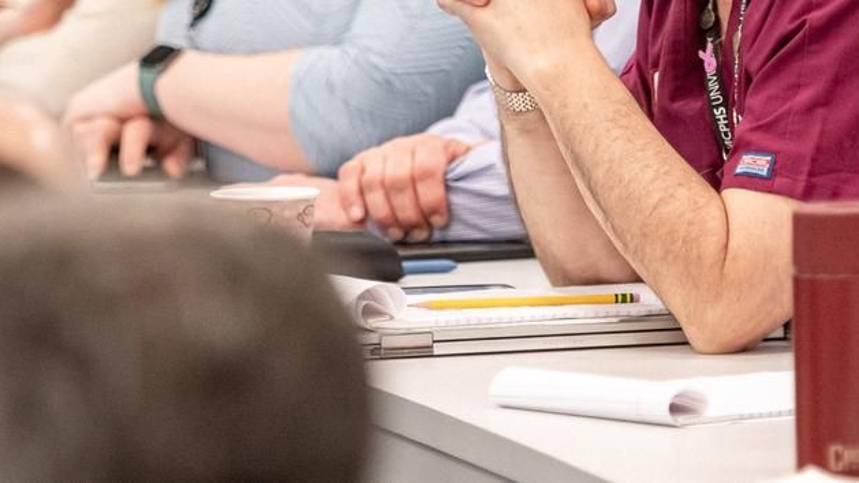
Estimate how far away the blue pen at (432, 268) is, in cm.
651.6
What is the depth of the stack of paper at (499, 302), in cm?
620.3
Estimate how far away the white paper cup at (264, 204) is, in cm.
628.8
